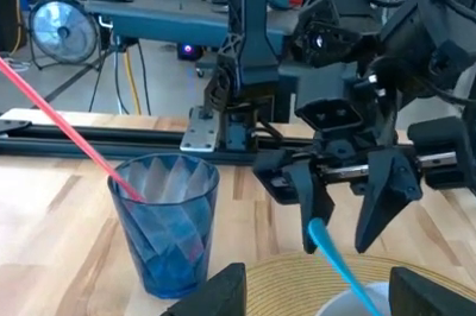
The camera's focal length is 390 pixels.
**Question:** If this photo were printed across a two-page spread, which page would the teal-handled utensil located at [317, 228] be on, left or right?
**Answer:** right

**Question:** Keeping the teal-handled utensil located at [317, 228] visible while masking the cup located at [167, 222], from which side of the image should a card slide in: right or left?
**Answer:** left

